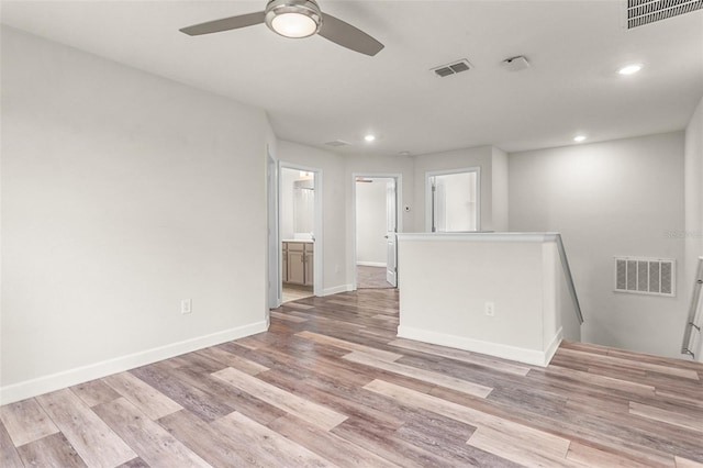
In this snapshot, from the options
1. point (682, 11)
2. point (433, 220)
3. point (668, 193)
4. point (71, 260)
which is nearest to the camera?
point (682, 11)

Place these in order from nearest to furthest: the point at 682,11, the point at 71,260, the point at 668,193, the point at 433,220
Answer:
the point at 682,11 → the point at 71,260 → the point at 668,193 → the point at 433,220

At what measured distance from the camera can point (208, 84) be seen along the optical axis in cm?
321

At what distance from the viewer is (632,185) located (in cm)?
518

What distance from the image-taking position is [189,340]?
3240 mm

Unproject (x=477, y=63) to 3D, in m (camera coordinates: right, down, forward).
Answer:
(1.00, -1.36, 2.86)

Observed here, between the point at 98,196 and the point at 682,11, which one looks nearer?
the point at 682,11

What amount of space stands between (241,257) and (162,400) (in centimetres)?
157

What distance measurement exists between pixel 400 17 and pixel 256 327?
3.10 metres

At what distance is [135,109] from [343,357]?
2.66 metres

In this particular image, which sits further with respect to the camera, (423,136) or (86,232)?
(423,136)

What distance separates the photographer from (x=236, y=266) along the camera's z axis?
11.9 feet

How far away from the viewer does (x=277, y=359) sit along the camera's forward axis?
304 cm

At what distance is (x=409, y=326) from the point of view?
3.65 m

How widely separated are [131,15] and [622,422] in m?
3.74

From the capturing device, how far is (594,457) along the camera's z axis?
1.72 m

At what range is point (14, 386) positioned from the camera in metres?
2.31

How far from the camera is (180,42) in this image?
252 centimetres

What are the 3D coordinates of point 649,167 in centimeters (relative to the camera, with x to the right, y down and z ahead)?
(418, -93, 504)

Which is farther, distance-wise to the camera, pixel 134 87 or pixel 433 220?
pixel 433 220

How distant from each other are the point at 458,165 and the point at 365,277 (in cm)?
338

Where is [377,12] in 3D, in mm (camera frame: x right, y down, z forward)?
(157, -1345, 2188)

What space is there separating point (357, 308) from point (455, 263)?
2031 millimetres
